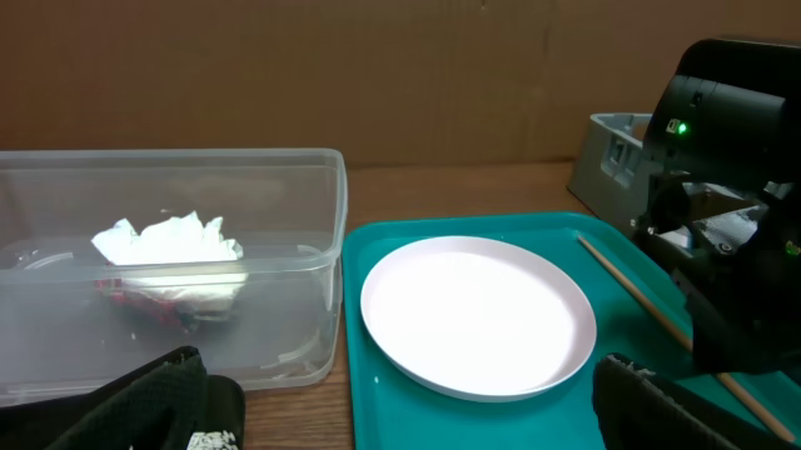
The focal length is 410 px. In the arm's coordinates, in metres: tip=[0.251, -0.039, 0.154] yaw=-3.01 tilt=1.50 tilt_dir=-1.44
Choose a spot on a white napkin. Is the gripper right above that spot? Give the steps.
White napkin: pixel (169, 241)
Going straight down, the gripper lands: below the picture
Error right in the picture ≈ -0.183 m
Error up in the picture ≈ 0.208 m
Picture right, in the arm's axes = (cos(yaw), sin(yaw)) = (cos(-3.01), sin(-3.01)) = (-0.991, -0.131)
Picture up, in the arm's axes = (-sin(yaw), cos(yaw)) = (0.131, -0.991)
Move = error right · picture right + error up · picture up = -0.183 · (-0.991, -0.131) + 0.208 · (0.131, -0.991) = (0.209, -0.182) m
New position = tip + move = (0.251, -0.039) + (0.209, -0.182) = (0.460, -0.221) m
Distance to move = √(0.209² + (-0.182)²) = 0.277 m
Lined up (within 0.02 m)? 0.277 ≥ 0.02, so no
